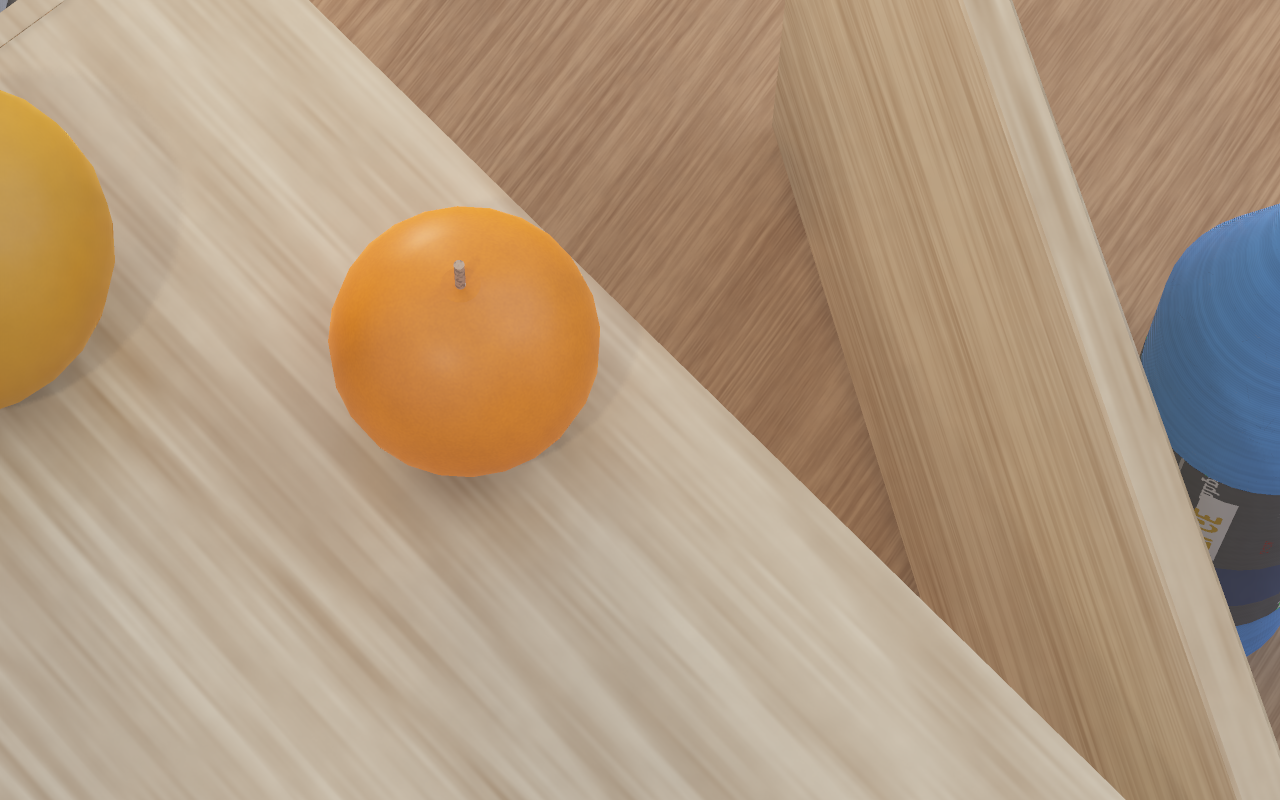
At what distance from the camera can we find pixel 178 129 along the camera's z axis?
2.774 feet

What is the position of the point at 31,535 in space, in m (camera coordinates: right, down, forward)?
(-0.149, 0.033, 0.797)

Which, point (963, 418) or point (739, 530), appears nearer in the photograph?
point (739, 530)

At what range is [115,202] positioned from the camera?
0.836m

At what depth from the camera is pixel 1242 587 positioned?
1028 mm

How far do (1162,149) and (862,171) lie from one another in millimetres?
186

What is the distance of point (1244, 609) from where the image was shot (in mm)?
1047

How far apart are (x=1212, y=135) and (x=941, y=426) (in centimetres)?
23.5

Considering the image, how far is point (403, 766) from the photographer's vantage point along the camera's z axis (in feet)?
2.538

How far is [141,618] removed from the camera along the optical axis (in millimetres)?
788

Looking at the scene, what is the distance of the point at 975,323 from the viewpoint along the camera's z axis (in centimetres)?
93.2

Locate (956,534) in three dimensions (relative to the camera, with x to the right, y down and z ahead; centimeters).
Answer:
(9.9, 4.2, 102.2)

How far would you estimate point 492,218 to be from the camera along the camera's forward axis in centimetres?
77.6

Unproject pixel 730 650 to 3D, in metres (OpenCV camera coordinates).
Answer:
(0.022, 0.061, 0.787)

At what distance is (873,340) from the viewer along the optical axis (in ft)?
3.556

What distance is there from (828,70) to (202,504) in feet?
1.097

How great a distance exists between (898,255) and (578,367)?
0.264 m

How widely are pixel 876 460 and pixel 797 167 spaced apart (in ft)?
0.356

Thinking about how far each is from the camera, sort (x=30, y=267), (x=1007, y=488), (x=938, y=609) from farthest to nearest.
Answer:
(x=938, y=609) > (x=1007, y=488) > (x=30, y=267)

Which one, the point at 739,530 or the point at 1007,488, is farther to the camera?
the point at 1007,488

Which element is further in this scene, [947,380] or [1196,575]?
[947,380]

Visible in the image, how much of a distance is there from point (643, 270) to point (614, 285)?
0.039 feet

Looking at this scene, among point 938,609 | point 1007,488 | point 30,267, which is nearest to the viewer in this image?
point 30,267
